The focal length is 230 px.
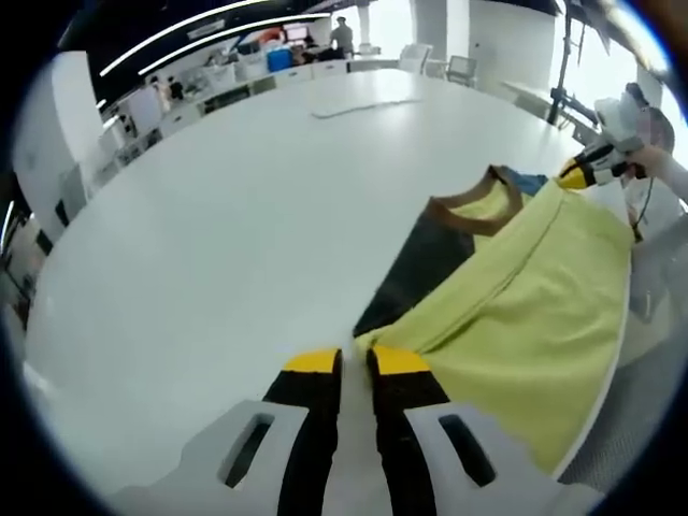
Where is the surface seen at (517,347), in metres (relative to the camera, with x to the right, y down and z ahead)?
(0.110, 0.063, 0.113)

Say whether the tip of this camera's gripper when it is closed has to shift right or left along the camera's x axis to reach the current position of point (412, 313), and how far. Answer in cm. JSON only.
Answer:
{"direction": "right", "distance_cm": 3.7}

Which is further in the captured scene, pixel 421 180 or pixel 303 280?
pixel 421 180

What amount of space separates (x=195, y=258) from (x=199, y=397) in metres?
0.132

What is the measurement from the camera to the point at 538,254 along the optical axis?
158mm

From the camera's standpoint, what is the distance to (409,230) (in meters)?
0.187

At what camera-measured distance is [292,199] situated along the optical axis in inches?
8.86

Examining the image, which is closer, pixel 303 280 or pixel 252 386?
pixel 252 386

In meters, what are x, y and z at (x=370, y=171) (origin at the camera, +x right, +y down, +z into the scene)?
(0.020, -0.093, 0.247)

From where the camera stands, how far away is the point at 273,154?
0.302 metres

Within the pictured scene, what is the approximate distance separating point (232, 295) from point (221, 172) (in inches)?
8.97

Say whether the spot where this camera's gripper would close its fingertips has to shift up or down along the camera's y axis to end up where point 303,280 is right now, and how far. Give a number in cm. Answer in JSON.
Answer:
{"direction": "up", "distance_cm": 3.1}

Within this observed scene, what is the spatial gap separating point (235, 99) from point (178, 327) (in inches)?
131.85

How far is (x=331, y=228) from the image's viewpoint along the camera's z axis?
0.639 ft

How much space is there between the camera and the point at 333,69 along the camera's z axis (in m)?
1.808

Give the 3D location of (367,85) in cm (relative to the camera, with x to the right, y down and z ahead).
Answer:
(4.6, -54.9, 60.0)

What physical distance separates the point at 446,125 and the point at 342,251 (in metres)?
0.340

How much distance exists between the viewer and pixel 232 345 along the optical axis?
133 mm

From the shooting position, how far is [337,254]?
0.580 feet

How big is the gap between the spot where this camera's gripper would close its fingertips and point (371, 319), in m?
0.022

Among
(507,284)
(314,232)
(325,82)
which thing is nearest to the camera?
(507,284)

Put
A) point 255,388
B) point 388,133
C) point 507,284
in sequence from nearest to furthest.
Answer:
point 255,388 < point 507,284 < point 388,133

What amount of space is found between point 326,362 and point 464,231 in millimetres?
153

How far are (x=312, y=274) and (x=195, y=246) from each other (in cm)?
13.8

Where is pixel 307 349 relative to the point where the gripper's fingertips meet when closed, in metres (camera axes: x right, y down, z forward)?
(-0.026, 0.010, 0.007)

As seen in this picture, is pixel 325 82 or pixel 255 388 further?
pixel 325 82

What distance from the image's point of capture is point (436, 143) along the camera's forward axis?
29.3 cm
